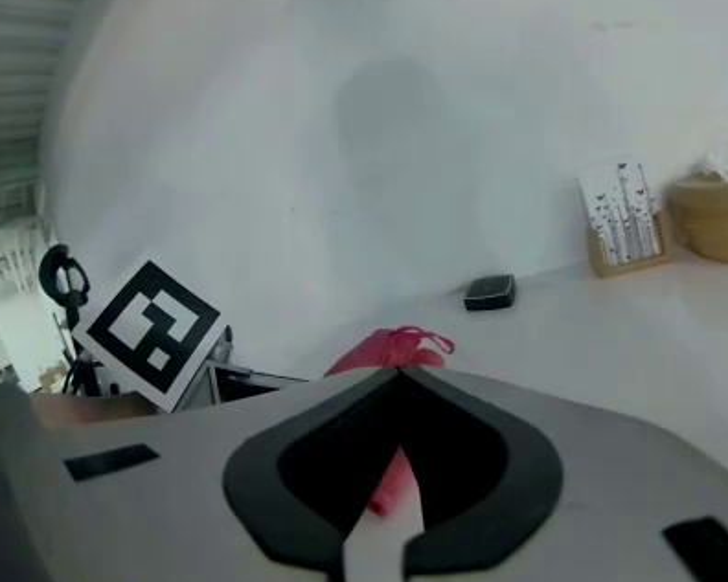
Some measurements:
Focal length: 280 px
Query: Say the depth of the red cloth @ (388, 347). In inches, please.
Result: about 9.5in
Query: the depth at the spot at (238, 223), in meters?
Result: about 0.570m
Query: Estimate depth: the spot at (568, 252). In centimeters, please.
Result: about 32.3cm
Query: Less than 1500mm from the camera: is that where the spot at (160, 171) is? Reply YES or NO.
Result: YES
